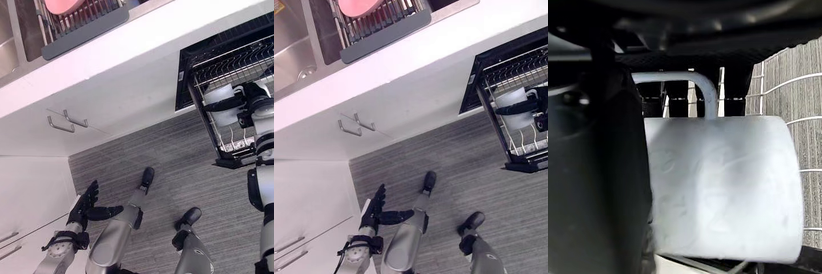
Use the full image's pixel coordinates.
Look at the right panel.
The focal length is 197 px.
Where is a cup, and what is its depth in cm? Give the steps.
Pixel: (725, 183)
Endpoints: (711, 81), (734, 259)
Apparent span = √((734 - 711)² + (259 - 81)²) = 179 px
True span ≈ 7.7 cm
Depth = focal length · true span / apparent span = 197 · 7.7 / 179 = 8.5 cm
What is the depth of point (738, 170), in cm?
8.2
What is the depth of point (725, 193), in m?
0.08
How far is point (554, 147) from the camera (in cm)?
4.2
